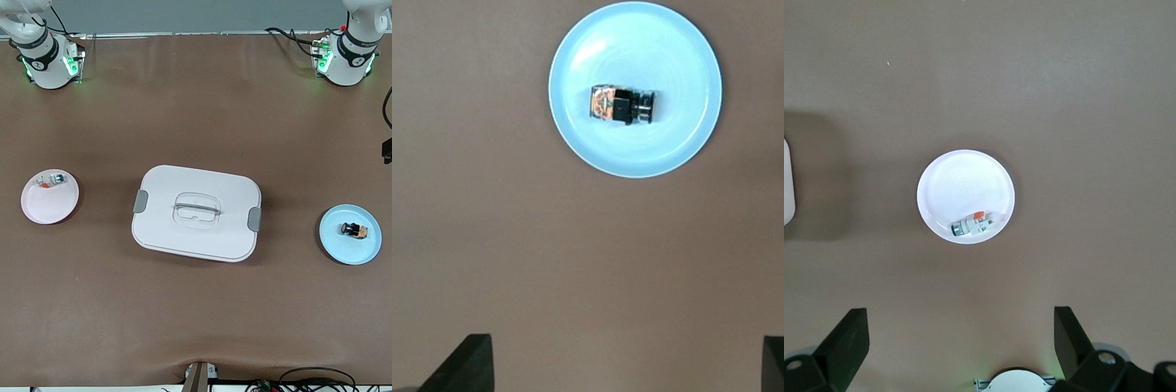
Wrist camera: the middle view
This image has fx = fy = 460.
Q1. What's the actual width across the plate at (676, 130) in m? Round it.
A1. About 0.19 metres, judging by the image.

